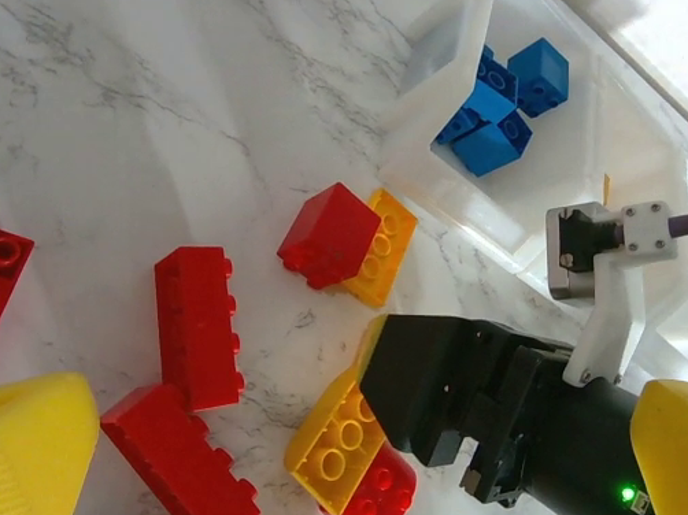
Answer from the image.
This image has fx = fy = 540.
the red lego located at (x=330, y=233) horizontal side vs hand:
Left
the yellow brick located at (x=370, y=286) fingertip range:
19.8 cm
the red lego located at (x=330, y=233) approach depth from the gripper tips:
15.8 cm
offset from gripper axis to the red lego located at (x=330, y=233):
Left 1.7 cm; down 5.3 cm
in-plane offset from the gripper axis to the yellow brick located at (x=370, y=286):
Right 0.2 cm; down 9.5 cm
